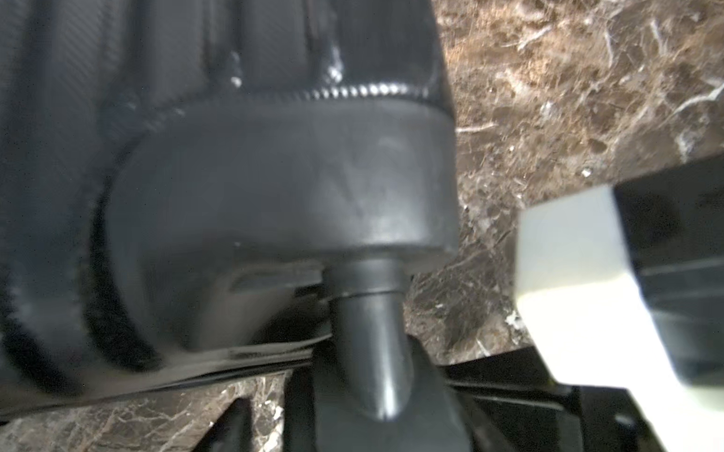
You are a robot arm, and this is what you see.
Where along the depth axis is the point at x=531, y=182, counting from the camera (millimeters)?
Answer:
about 296 mm
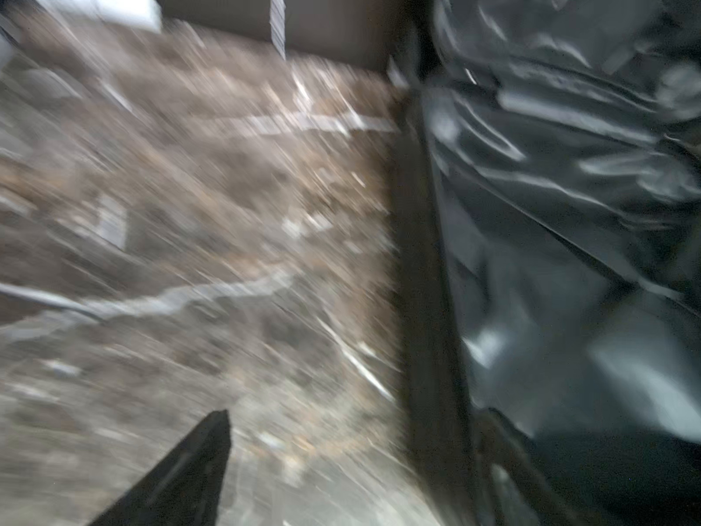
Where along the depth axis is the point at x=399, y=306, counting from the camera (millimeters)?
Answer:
about 287 mm
